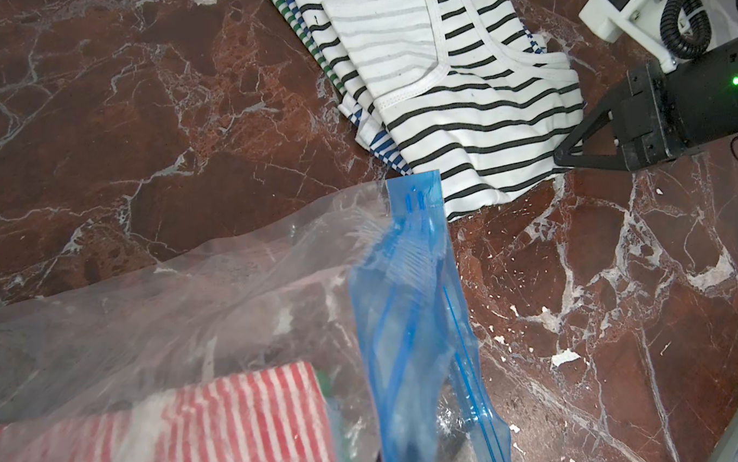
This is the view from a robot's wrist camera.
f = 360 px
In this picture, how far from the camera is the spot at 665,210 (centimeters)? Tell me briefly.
The z-distance from the camera to the spot at 665,210 is 35.6 cm.

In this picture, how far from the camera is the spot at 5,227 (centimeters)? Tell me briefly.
The z-distance from the camera to the spot at 5,227 is 29.2 cm.

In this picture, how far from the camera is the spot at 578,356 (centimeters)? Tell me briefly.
The z-distance from the camera to the spot at 578,356 is 30.5 cm.

